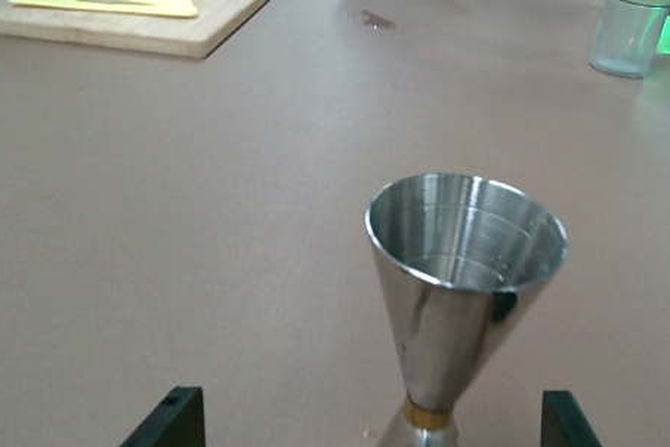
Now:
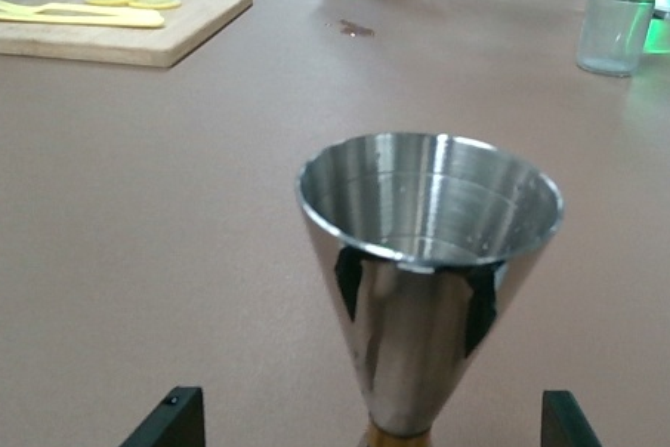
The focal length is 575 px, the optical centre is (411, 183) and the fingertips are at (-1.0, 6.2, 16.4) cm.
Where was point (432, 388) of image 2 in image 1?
[457, 377]
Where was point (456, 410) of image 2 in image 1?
[471, 392]
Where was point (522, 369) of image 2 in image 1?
[528, 359]
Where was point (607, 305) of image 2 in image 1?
[605, 304]
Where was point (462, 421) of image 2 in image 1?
[475, 400]
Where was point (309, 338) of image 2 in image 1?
[336, 327]
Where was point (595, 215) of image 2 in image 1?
[600, 217]
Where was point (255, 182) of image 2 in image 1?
[287, 177]
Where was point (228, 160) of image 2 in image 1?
[262, 154]
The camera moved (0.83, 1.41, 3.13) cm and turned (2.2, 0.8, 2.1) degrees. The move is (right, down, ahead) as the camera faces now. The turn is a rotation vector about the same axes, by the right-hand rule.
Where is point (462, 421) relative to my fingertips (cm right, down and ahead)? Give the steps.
Match in image 1: (475, 400)
Lens distortion: small
Without the rotation = (475, 400) rotated by (-2.2, -0.8, -2.1) degrees = (476, 423)
Parallax in x = 476 - 462 = 14 px
Pixels from centre = 476 - 411 = 65 px
Depth = (focal length * move right - pixels from centre * move ahead) / parallax = (575 * 0.83 - 65 * 3.13) / 14 = (477.25 - 203.45) / 14 = 273.8 / 14 = 19.6 cm
Right of the camera = (x - centre x) * depth / focal length = (462 - 411) * 19.6 / 575 = 1.7 cm
Down from the camera = (y - centre y) * depth / focal length = (421 - 183) * 19.6 / 575 = 8.1 cm
Offset = (right, down, depth) - fingertips = (1.7, 8.1, 19.6) - (-1.0, 6.2, 16.4) = (2.7, 1.9, 3.2) cm
If I closed now, would that point be between the fingertips? no
